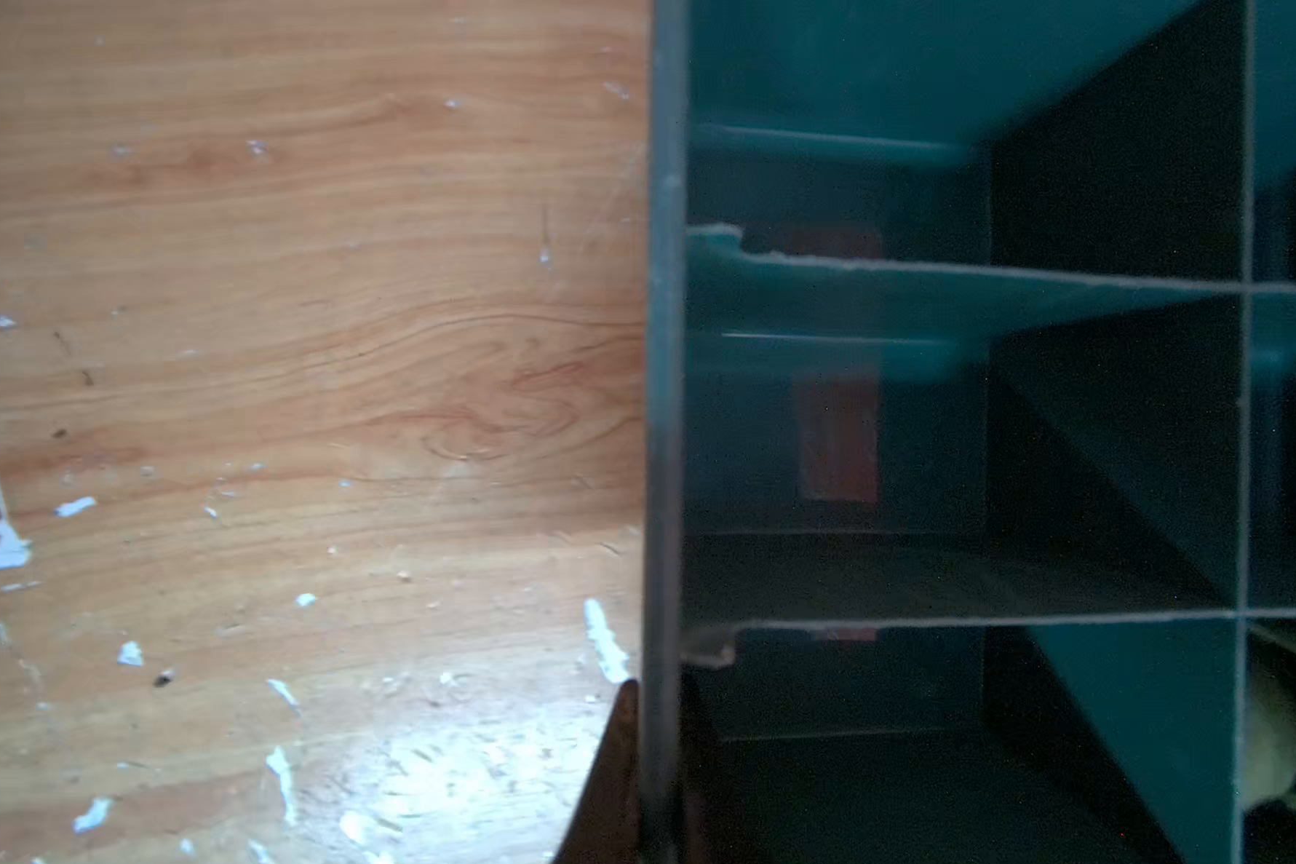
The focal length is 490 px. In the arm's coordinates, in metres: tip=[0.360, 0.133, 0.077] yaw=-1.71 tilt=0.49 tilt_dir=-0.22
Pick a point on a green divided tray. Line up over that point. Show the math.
Green divided tray: pixel (922, 75)
Spot straight below the gripper: (653, 701)
Offset right in the image ~ 0.070 m
Offset up in the image ~ 0.134 m
Image right, in the arm's axes = (cos(yaw), sin(yaw)) = (cos(-1.71), sin(-1.71)) = (-0.139, -0.990)
Image up, in the arm's axes = (-sin(yaw), cos(yaw)) = (0.990, -0.139)
Move = offset right * image right + offset up * image up = 0.070 * (-0.139, -0.990) + 0.134 * (0.990, -0.139) = (0.123, -0.088) m
Goal = tip + move = (0.360, 0.133) + (0.123, -0.088) = (0.483, 0.045) m
Distance to move = sqrt(0.123**2 + (-0.088)**2) = 0.151 m
Lined up before moving (within 0.02 m)? 0.151 >= 0.02, so no
